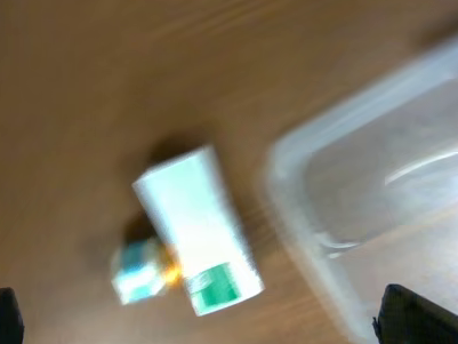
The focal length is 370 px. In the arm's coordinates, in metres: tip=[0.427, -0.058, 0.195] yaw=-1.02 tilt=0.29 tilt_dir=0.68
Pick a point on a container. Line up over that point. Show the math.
Container: pixel (416, 181)
Where the gripper would land: (212, 180)
Error right in the picture ≈ 0.162 m
Error up in the picture ≈ -0.001 m
Picture right, in the arm's axes = (cos(yaw), sin(yaw)) = (cos(-1.02), sin(-1.02)) = (0.523, -0.852)
Picture up, in the arm's axes = (-sin(yaw), cos(yaw)) = (0.852, 0.523)
Move = error right × picture right + error up × picture up = 0.162 × (0.523, -0.852) + (-0.001) × (0.852, 0.523) = (0.084, -0.139) m
Goal = tip + move = (0.427, -0.058) + (0.084, -0.139) = (0.511, -0.197) m
Length of the move = √(0.084² + (-0.139)²) = 0.162 m
Lined up already (within 0.02 m)? 0.162 ≥ 0.02, so no
